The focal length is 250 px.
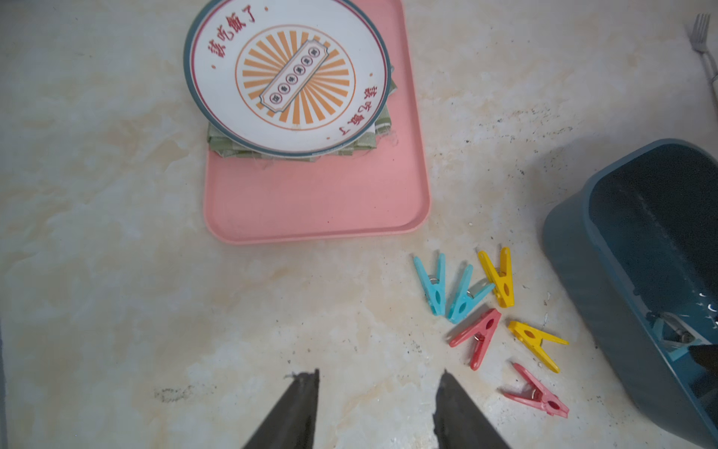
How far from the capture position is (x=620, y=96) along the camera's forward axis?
0.322m

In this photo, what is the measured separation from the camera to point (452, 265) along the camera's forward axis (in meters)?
0.252

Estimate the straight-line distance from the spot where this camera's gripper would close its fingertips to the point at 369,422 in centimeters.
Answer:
15.3

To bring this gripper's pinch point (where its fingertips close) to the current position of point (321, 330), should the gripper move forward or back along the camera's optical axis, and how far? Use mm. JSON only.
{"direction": "forward", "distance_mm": 132}

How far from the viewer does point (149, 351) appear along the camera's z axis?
211 mm

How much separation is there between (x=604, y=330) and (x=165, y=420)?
0.375 m

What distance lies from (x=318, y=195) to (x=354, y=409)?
0.608 ft

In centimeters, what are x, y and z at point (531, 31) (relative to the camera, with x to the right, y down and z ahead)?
(21.8, -25.6, 33.5)

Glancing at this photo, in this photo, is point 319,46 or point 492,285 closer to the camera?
point 492,285

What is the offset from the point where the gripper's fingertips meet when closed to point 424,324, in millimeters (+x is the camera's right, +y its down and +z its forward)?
(53, 27, 141)

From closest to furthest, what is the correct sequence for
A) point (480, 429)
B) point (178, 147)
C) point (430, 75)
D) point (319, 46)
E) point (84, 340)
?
point (480, 429) < point (84, 340) < point (178, 147) < point (319, 46) < point (430, 75)

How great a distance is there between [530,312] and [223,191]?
1.053ft

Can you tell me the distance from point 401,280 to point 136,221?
0.255 m

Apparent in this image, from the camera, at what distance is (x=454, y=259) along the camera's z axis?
0.253 metres

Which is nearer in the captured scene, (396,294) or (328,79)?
(396,294)

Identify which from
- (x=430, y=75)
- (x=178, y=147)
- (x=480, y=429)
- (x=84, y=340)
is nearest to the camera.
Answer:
(x=480, y=429)

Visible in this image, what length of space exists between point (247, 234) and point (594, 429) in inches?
14.25

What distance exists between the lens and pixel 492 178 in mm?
278

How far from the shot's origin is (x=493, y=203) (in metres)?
0.272

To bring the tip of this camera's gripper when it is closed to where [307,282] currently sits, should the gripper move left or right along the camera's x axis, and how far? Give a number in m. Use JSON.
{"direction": "left", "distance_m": 0.055}

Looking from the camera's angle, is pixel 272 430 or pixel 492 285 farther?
pixel 492 285

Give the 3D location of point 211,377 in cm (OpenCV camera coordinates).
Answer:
(-13.1, 11.1, 21.1)

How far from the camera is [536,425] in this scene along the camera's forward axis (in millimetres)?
224

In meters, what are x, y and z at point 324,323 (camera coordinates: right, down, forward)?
(-0.038, 0.074, 0.229)

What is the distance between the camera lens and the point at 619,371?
225mm

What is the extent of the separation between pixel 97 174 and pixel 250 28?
0.204m

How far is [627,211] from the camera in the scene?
0.283 m
